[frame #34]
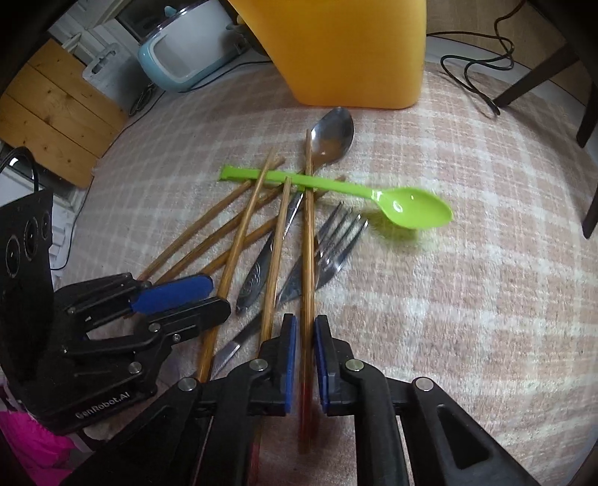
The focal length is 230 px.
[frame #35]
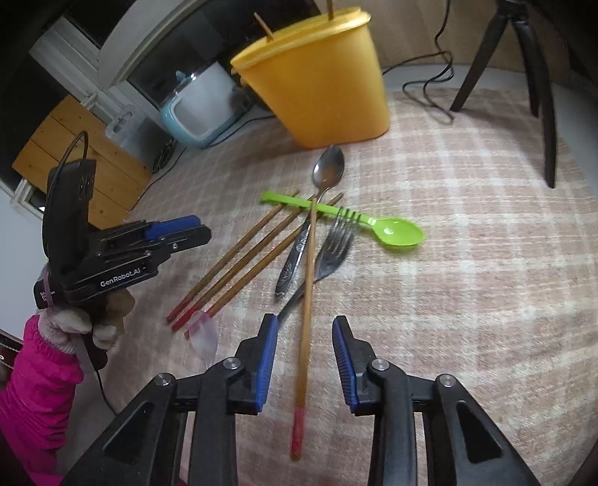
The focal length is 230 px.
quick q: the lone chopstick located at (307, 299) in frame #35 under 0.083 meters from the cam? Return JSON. {"estimate": false}
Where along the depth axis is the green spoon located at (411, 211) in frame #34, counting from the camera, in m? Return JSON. {"estimate_m": 0.118}
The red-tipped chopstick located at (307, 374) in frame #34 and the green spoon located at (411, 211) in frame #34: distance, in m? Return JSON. {"estimate_m": 0.108}
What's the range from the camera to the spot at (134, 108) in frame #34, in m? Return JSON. {"estimate_m": 0.398}
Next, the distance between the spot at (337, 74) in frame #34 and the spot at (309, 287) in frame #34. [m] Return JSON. {"estimate_m": 0.155}
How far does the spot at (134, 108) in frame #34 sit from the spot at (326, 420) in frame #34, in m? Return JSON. {"estimate_m": 0.745}
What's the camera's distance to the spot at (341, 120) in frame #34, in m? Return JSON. {"estimate_m": 0.145}
